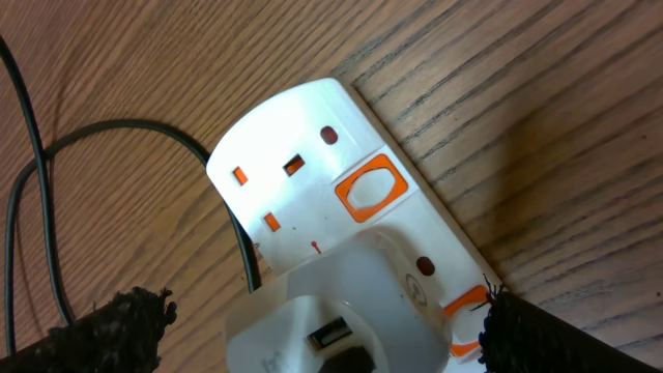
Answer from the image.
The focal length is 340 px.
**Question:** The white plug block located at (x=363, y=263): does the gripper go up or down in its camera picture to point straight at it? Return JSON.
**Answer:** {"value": "up"}

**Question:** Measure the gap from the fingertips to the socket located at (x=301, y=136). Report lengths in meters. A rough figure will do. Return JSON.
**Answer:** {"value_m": 0.06}

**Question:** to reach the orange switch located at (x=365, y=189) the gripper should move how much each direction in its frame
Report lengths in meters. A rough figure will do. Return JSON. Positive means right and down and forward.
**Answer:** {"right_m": 0.01, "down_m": -0.02, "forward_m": 0.03}

